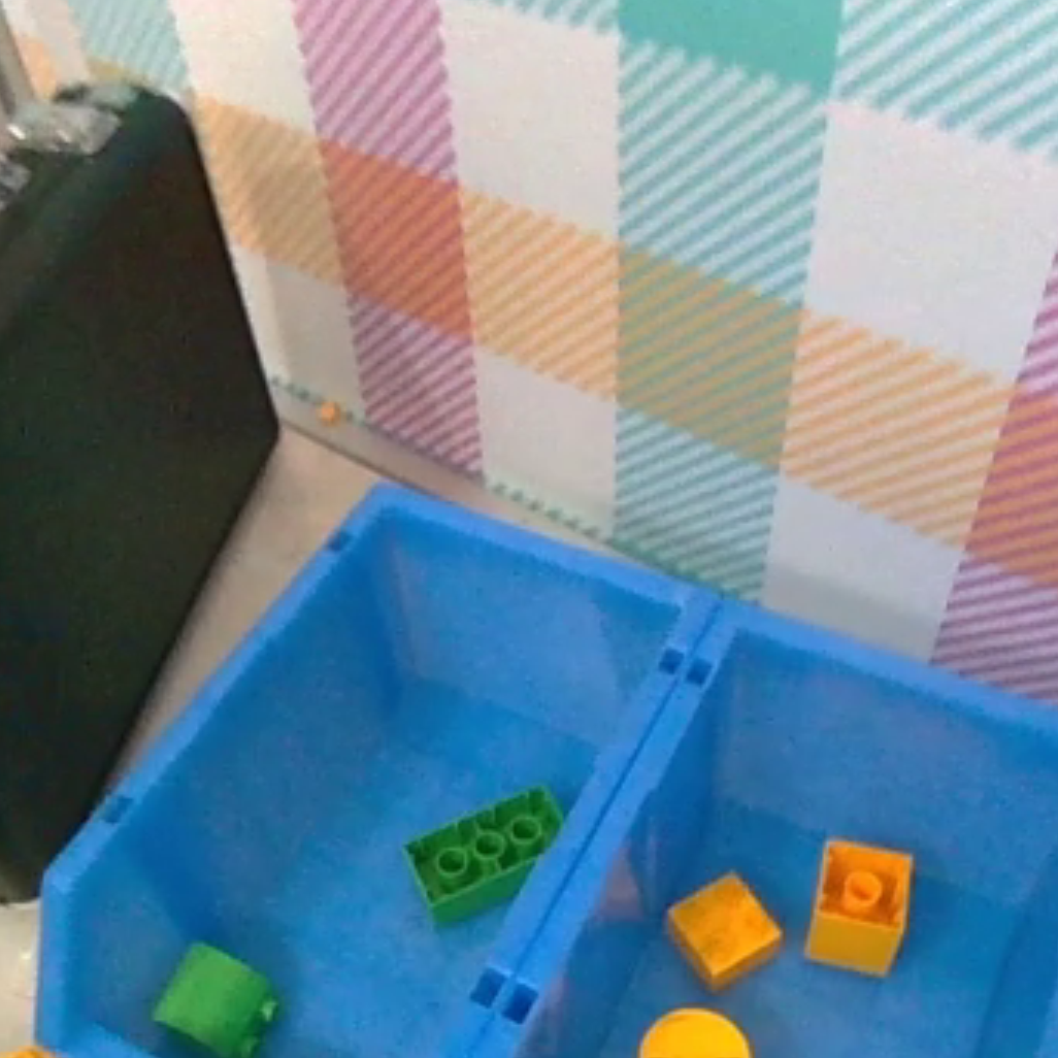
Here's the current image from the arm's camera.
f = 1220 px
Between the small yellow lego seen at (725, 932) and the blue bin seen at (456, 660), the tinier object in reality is the small yellow lego.
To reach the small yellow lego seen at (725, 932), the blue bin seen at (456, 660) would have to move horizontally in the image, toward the right.
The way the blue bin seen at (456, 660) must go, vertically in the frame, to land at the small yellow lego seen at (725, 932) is down.
